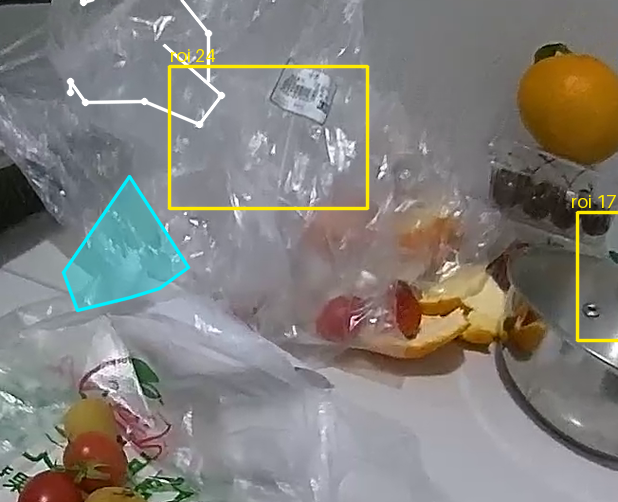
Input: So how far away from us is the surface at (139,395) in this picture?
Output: 24.4cm
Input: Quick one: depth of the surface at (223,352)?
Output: 24.8cm
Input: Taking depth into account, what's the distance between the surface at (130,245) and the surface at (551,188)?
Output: 33.7cm
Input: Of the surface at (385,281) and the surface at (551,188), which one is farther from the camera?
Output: The surface at (551,188)
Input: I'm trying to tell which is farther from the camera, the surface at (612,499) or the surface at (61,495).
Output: The surface at (612,499)
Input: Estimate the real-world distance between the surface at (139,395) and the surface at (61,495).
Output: 6.2cm
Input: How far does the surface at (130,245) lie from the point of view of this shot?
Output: 35.3cm
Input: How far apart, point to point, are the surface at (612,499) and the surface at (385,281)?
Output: 18.2cm
